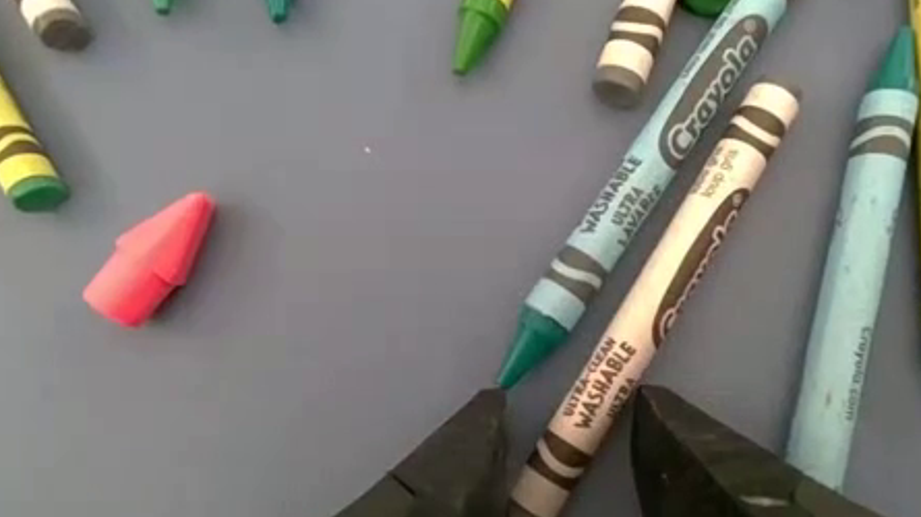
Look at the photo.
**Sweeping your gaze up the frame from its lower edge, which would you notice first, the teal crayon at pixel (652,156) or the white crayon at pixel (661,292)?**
the white crayon

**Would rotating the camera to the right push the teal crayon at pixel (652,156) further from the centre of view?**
no

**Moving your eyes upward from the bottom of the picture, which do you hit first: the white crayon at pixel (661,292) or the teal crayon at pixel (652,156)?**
the white crayon

